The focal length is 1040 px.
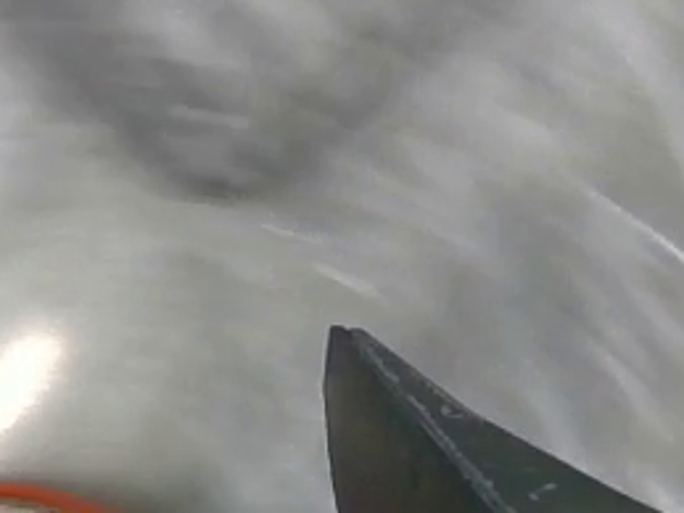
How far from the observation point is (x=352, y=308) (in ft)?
1.117

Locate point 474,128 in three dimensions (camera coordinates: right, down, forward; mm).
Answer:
(42, -43, 353)

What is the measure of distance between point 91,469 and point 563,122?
191mm

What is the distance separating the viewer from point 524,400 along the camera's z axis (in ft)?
1.131

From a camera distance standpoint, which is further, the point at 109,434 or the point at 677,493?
the point at 677,493

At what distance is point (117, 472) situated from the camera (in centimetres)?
32.3

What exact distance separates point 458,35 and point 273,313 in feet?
0.369

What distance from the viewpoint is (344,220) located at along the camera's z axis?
343 mm

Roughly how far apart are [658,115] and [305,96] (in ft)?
0.385

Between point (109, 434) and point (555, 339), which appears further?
point (555, 339)

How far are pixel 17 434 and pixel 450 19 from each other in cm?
19.8

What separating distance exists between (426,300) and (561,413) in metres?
0.055

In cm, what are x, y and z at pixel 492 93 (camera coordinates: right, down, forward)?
(4.9, -5.4, 35.6)

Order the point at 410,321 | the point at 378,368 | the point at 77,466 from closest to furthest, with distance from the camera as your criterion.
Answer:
the point at 378,368, the point at 77,466, the point at 410,321

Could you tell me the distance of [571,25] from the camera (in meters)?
0.362

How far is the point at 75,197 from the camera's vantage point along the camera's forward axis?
1.087ft

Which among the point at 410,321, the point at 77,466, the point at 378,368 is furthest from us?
the point at 410,321

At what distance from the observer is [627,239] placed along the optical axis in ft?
1.168

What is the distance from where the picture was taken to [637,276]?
355 mm

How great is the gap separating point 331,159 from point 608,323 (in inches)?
4.06

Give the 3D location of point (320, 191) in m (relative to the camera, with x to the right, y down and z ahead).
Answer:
(-0.008, -0.021, 0.343)

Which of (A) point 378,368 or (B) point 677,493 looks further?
(B) point 677,493

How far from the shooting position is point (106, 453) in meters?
0.323
